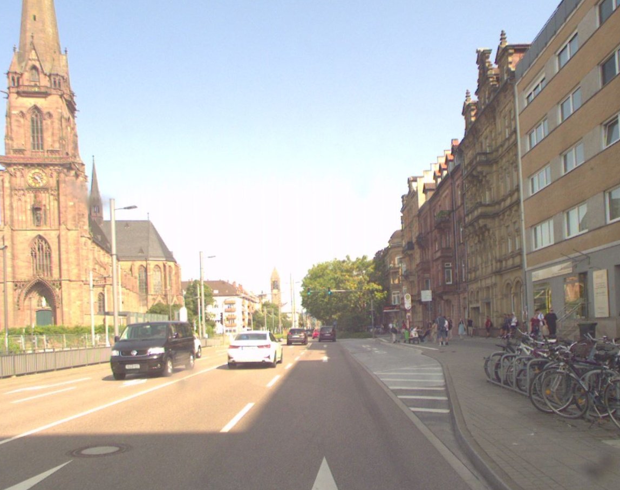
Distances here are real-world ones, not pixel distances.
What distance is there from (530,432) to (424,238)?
60.3 m

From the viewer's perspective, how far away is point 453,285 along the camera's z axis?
5145cm

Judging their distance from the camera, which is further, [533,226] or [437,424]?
[533,226]

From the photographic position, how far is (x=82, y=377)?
1956cm

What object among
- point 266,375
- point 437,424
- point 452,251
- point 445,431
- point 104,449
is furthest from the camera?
point 452,251

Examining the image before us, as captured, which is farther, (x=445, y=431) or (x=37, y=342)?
(x=37, y=342)

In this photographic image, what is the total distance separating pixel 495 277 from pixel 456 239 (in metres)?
12.7

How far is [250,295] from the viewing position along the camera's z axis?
58338 millimetres

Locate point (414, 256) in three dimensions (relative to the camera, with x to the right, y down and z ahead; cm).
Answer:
(1481, 181, 7417)

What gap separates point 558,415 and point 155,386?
409 inches

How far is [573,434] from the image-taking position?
19.8 ft

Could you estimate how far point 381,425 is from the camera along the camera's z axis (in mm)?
7621

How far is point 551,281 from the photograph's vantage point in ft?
98.3

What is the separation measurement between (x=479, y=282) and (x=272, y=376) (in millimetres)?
30723

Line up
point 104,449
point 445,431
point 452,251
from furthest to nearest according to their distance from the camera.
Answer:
point 452,251 > point 445,431 > point 104,449

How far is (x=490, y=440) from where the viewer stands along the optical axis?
586 centimetres

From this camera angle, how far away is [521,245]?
34926 millimetres

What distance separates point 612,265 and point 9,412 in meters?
24.2

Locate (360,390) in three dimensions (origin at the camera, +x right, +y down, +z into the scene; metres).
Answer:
(1.18, 3.36, 11.80)

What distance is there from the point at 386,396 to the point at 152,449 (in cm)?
576

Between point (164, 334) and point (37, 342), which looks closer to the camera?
point (164, 334)

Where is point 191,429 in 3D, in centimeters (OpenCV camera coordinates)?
(-179, 275, 760)

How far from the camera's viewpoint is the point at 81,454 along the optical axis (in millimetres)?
6188
